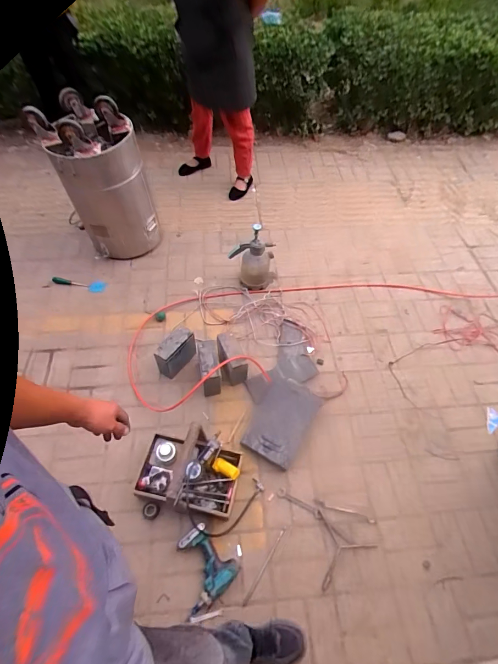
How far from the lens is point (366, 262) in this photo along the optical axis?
6.599 ft

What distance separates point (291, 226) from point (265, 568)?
178.0 cm

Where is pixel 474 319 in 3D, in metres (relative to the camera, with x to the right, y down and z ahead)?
(1.161, -0.064, 1.821)

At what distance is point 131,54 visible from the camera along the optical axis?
2174mm

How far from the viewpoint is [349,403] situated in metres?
1.535

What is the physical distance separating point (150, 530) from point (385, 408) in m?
1.034

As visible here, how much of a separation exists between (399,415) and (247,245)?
1028 millimetres

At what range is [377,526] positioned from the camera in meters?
1.257

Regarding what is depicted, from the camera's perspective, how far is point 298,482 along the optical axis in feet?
4.319

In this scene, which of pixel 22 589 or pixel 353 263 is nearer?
pixel 22 589

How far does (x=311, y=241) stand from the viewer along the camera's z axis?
2.130m

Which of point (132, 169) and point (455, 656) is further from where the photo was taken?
point (132, 169)

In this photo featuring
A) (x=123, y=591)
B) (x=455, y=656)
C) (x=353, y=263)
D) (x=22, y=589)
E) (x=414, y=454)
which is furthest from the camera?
(x=353, y=263)

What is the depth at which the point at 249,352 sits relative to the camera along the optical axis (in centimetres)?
165.8

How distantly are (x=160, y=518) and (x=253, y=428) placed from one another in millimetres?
449

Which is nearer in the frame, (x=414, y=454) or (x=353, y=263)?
(x=414, y=454)

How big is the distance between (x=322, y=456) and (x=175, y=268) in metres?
1.233

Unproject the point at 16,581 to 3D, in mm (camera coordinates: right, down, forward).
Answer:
(-185, 198, 281)

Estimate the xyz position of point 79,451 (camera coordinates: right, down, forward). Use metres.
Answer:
(-0.643, 0.451, 1.342)

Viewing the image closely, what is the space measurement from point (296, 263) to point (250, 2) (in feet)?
4.328

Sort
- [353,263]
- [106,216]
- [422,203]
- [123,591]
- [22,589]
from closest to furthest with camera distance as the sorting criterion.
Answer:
[22,589]
[123,591]
[106,216]
[353,263]
[422,203]

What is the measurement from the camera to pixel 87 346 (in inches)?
63.27

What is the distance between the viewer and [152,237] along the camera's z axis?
1.897m
